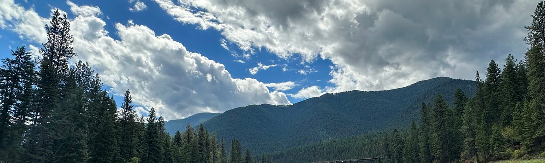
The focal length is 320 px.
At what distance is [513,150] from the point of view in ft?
160

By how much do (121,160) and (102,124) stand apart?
779cm

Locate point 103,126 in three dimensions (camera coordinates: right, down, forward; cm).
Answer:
(-2661, 705, 5312)

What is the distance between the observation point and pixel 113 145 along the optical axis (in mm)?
53369

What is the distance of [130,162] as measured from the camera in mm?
58468

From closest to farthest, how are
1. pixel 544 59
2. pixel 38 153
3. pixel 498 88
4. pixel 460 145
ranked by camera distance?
1. pixel 544 59
2. pixel 38 153
3. pixel 498 88
4. pixel 460 145

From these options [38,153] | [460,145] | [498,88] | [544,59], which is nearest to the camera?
[544,59]

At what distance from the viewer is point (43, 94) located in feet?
152

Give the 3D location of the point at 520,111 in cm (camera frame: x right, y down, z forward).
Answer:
(4012, 492, 4786)

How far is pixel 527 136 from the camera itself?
42292 mm

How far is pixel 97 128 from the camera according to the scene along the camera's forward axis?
55.2 m

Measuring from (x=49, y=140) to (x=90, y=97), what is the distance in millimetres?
20612

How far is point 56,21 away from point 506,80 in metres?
76.9

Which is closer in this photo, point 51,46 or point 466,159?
point 51,46

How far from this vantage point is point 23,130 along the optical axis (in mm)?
44209

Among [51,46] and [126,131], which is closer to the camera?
[51,46]

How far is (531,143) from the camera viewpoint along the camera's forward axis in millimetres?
42172

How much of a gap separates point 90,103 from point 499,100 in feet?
258

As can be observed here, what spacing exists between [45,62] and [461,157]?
258 feet

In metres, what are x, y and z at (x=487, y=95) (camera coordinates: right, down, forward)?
(45.11, 2.90, 62.48)

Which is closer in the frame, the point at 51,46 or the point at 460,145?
the point at 51,46

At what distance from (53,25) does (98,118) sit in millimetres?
17012

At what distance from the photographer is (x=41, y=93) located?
46.2m
